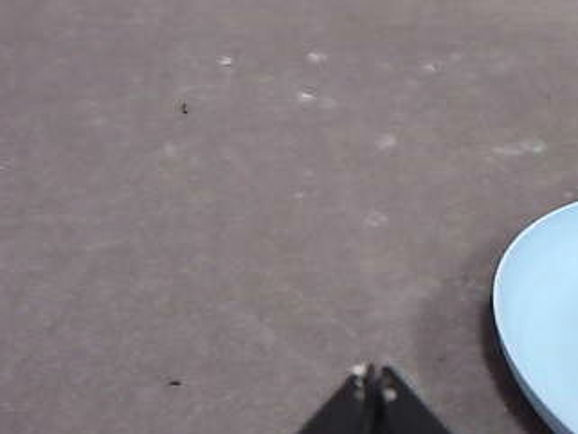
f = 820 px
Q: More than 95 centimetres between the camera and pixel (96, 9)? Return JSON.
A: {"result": false}
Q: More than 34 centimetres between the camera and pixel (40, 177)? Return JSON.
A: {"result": true}
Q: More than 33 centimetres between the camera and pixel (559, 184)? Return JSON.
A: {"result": true}
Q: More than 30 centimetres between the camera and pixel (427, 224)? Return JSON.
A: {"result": true}
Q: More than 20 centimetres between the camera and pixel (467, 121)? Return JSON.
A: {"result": true}
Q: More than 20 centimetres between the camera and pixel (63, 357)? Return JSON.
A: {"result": true}
